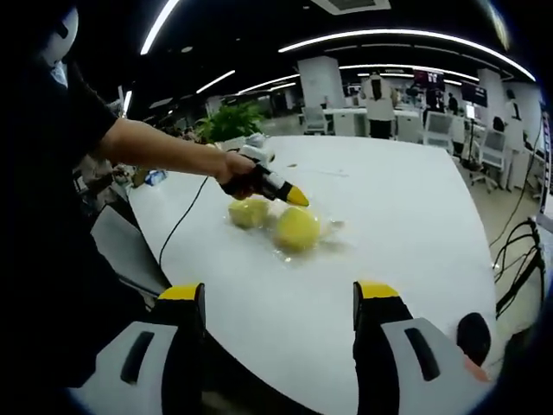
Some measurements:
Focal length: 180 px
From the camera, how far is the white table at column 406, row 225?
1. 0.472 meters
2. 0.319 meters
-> 2
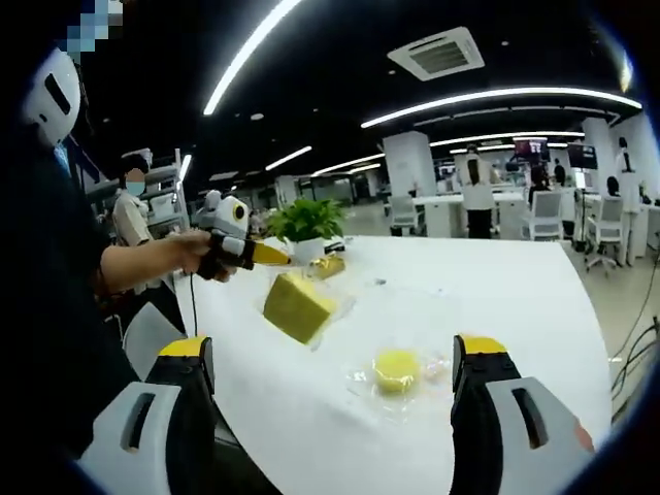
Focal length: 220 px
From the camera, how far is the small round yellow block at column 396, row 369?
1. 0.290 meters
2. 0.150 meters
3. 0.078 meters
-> 1
